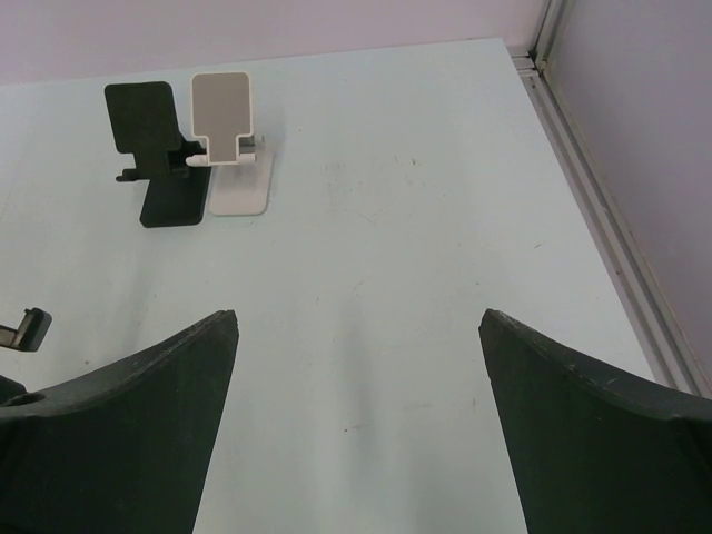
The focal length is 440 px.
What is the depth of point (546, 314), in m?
0.422
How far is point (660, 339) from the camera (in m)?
0.437
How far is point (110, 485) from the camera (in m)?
0.076
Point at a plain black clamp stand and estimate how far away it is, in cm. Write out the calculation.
Location: (141, 108)
Edge pixels: (150, 82), (171, 226)
Apparent size = √((171 − 150)² + (226 − 82)²) = 146 px
Actual size ≈ 15.0 cm
Distance = focal length × actual size / apparent size = 440 × 15.0 / 146 = 45.2 cm
